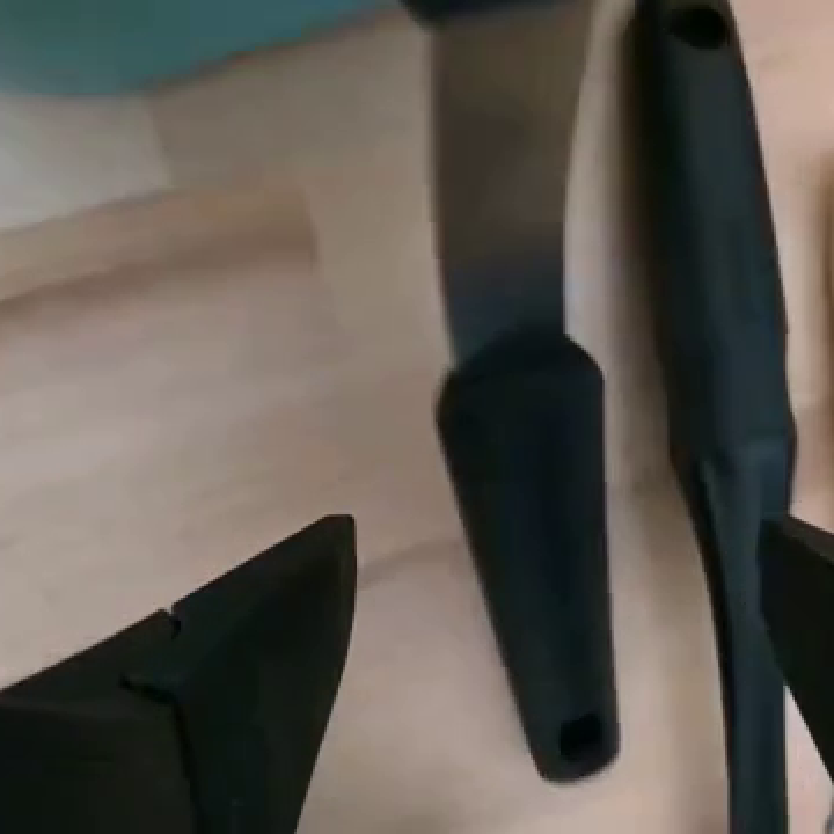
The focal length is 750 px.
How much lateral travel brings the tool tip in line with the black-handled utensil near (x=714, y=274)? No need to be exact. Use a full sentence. The side-to-side move that centers the gripper on the black-handled utensil near (x=714, y=274) is 0.04 m right.
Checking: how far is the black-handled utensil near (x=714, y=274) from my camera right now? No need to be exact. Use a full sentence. The black-handled utensil near (x=714, y=274) lies at roughly 0.16 m from the camera.
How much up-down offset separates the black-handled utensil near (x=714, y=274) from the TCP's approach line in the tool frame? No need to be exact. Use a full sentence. In the gripper frame, the vertical correction needed to align with the black-handled utensil near (x=714, y=274) is 0.03 m up.
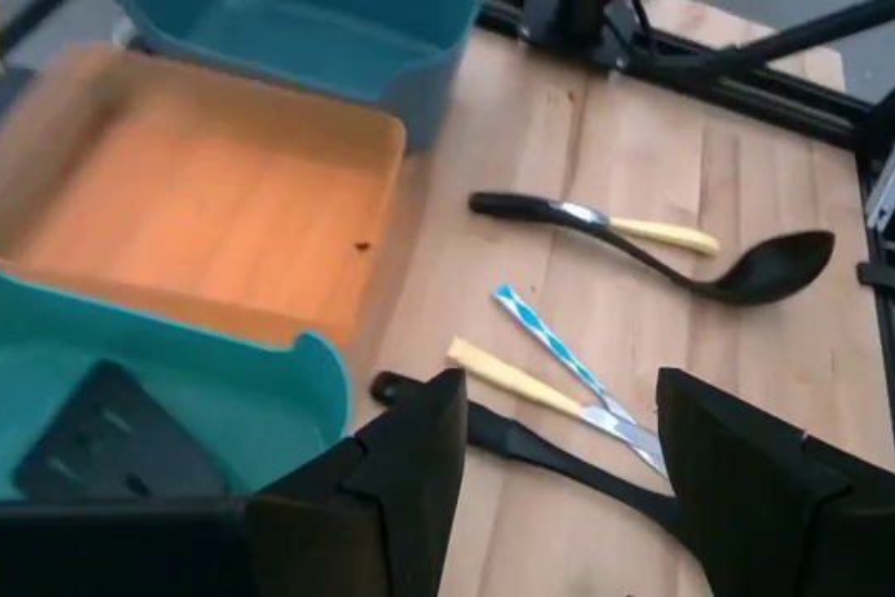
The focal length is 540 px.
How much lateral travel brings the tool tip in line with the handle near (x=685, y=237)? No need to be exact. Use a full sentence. The side-to-side move that centers the gripper on the handle near (x=685, y=237) is 0.15 m right.
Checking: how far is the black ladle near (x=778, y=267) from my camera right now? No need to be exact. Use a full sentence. The black ladle near (x=778, y=267) lies at roughly 0.47 m from the camera.
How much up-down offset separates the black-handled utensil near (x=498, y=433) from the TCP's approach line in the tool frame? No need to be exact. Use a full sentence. In the gripper frame, the vertical correction needed to align with the black-handled utensil near (x=498, y=433) is 0.16 m down.
